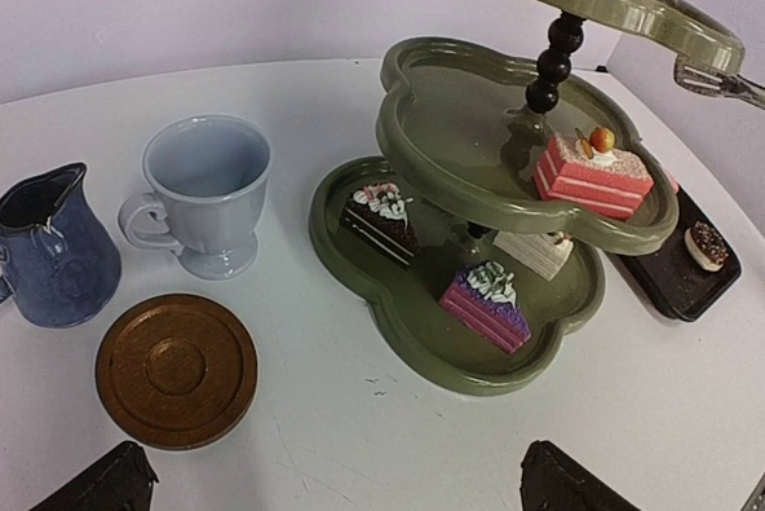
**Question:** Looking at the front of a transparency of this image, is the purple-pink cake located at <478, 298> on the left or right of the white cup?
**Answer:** Right

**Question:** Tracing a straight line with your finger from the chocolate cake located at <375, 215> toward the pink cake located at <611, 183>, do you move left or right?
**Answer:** Right

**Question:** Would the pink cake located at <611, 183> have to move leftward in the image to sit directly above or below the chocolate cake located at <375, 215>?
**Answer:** Yes

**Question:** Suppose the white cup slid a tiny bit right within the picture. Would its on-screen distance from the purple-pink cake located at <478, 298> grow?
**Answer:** No

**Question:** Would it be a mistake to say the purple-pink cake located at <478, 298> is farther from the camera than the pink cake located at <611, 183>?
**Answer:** No

